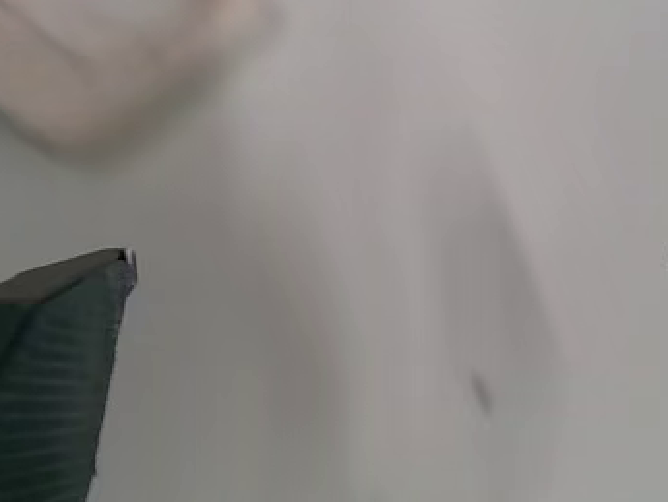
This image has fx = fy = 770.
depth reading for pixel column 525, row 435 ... 14.8cm
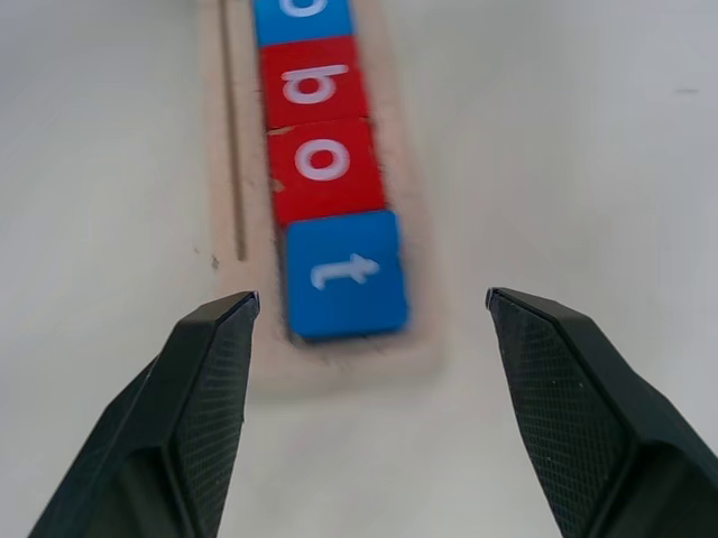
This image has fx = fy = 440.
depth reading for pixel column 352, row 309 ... 11.1cm
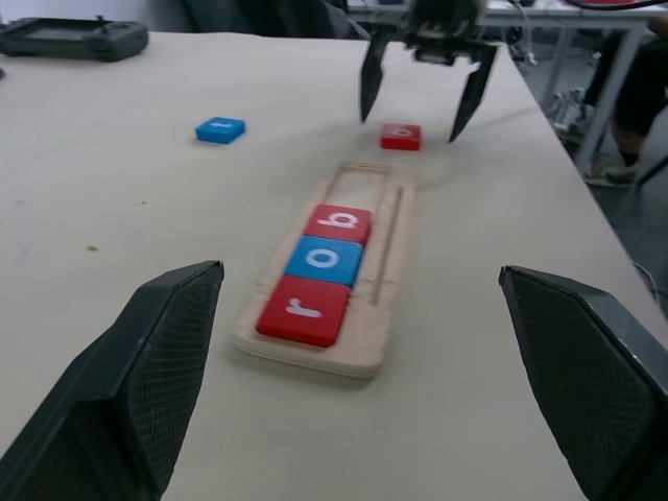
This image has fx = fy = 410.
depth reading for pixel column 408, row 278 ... 19.4cm
